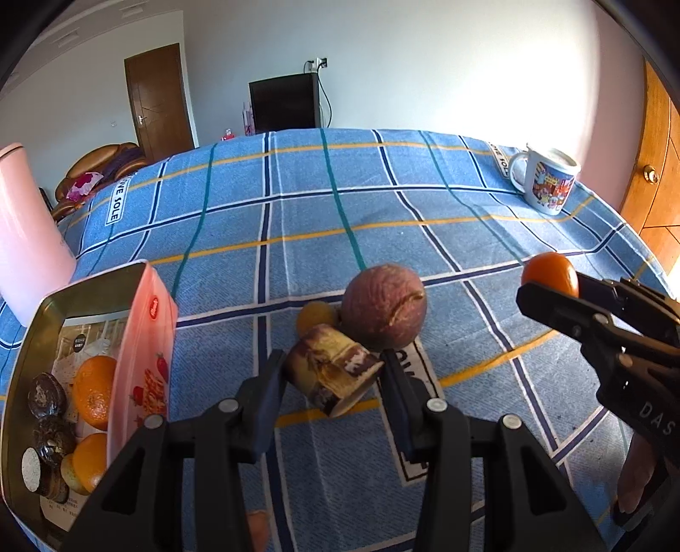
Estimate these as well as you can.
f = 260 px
Operator: How far are the spot at pixel x=140, y=359 and the spot at pixel x=278, y=195 from each other? [centimetres] Round it. Answer in JSON.
Robot: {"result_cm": 23}
Operator: What's the as-the-crow-flies distance from the spot at pixel x=395, y=126 to the spot at pixel x=120, y=291? [centimetres] Round it. Answer in JSON.
Robot: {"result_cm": 140}
Operator: Depth check: which is nearer the camera, the spot at pixel x=140, y=359 or the spot at pixel x=526, y=368? Answer in JSON.
Robot: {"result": "spot at pixel x=140, y=359"}
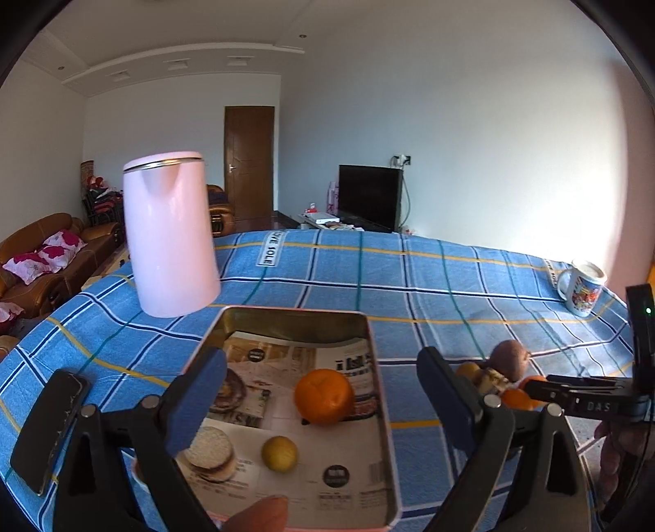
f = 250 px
Operator: How far are the spot at pixel x=450, y=354 and the spot at pixel x=396, y=121 from each other? [centimetres] Round it. Answer in JSON.
Robot: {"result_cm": 188}
Operator: What's the as-the-crow-flies distance from the spot at pixel x=191, y=88 to the spot at pixel x=405, y=370? [centimetres] Round it. Answer in JSON.
Robot: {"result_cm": 460}
Operator: Depth check: which is nearer the camera, the spot at pixel x=511, y=263 or the spot at pixel x=300, y=405? Answer in JSON.
Robot: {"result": "spot at pixel x=300, y=405"}
